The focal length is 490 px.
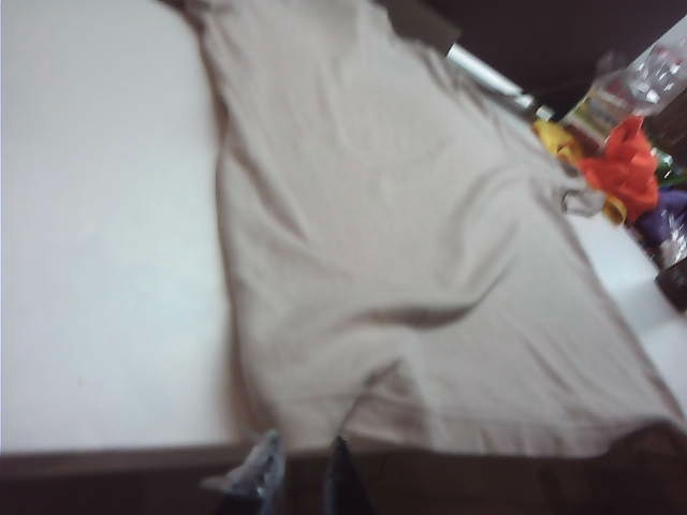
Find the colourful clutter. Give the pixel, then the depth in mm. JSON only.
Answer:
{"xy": [623, 161], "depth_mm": 891}

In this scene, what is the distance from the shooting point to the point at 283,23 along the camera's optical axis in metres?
0.496

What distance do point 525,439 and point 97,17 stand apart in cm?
39.6

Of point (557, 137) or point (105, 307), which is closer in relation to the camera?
point (105, 307)

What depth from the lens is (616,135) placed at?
90.3 cm

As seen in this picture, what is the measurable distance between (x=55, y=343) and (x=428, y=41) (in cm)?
79.1

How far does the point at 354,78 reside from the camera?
52.2 centimetres

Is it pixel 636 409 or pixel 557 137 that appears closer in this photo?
pixel 636 409

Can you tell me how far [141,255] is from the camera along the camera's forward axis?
9.08 inches

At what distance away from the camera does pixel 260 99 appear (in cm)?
38.0

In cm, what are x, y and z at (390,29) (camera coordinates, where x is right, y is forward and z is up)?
(5.2, 67.8, 31.8)

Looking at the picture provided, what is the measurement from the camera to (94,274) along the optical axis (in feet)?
0.692

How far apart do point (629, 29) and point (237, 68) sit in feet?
2.778

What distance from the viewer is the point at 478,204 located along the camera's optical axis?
1.694 feet

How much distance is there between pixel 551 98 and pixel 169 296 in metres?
0.998

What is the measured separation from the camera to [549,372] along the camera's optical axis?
0.390 meters

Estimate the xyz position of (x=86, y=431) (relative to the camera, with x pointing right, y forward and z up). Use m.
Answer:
(-0.094, 0.173, -0.061)
